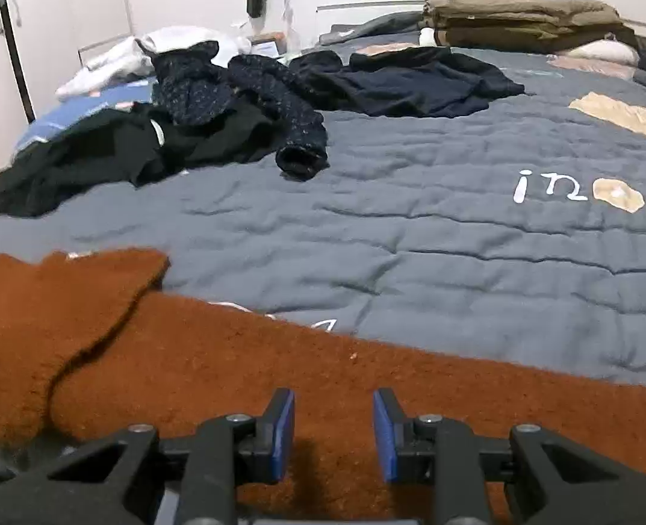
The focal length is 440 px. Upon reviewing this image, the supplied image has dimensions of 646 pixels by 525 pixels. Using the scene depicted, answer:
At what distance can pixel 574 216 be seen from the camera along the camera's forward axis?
0.340m

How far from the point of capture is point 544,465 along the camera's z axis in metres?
0.071

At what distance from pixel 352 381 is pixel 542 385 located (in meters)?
0.087

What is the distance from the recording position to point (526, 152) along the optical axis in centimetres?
45.9

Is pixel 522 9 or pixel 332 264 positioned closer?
pixel 332 264

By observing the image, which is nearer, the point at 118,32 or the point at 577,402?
the point at 577,402

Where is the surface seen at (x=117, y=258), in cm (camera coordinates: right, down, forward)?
(-16.4, -0.5, 33.3)

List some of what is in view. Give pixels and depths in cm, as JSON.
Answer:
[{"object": "grey quilt", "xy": [460, 250], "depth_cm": 31.6}]

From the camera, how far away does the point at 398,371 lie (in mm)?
199

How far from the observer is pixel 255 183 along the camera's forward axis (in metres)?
0.453

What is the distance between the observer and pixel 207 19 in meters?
1.874

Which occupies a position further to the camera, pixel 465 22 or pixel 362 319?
pixel 465 22

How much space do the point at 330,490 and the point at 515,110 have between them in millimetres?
639

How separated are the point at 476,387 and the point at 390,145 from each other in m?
0.367

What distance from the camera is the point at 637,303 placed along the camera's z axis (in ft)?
0.805

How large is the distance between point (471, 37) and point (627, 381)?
1217 millimetres

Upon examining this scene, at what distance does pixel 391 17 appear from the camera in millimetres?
1385

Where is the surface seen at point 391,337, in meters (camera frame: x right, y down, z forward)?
(0.039, 0.042, 0.250)
